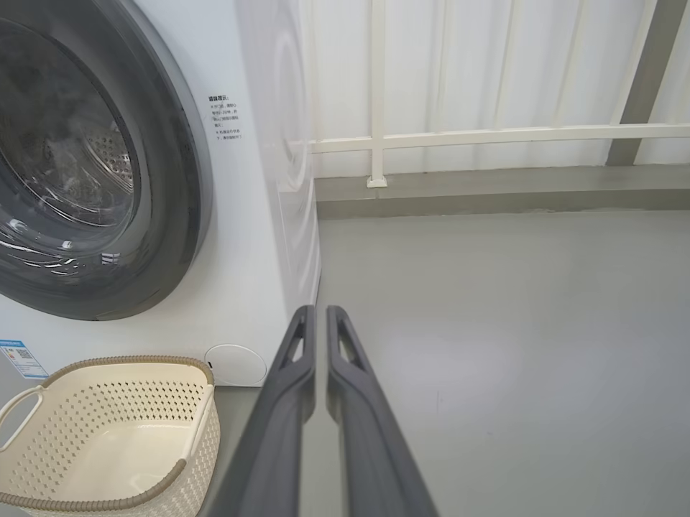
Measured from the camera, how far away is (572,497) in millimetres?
439

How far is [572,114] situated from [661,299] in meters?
0.614

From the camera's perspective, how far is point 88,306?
446 mm

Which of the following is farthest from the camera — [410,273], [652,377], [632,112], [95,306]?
[632,112]

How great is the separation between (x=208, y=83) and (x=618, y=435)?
0.689m

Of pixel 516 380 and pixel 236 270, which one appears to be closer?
pixel 236 270

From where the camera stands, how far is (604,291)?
78.4 cm

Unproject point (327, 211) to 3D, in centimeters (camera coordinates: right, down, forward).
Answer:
(-5.7, -15.0, 111.8)

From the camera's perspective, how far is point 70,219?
460mm

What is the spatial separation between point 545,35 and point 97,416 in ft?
4.490

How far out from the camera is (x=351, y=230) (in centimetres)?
111.2

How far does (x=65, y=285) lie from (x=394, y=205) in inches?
35.43

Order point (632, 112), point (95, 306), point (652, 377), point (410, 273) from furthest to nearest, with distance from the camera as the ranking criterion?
1. point (632, 112)
2. point (410, 273)
3. point (652, 377)
4. point (95, 306)

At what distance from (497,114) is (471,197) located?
256mm

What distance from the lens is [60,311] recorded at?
45.5 centimetres

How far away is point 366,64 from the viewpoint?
3.377ft

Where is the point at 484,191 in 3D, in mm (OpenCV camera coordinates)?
(425, -206, 1116)

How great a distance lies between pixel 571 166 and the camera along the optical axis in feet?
3.977

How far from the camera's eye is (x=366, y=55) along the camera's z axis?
1.018 meters

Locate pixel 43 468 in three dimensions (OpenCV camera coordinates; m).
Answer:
(-0.427, 0.301, 0.441)

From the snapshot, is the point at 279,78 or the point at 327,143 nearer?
the point at 279,78

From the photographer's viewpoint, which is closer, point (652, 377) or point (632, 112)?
point (652, 377)

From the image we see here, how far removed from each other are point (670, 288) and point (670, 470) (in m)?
0.464
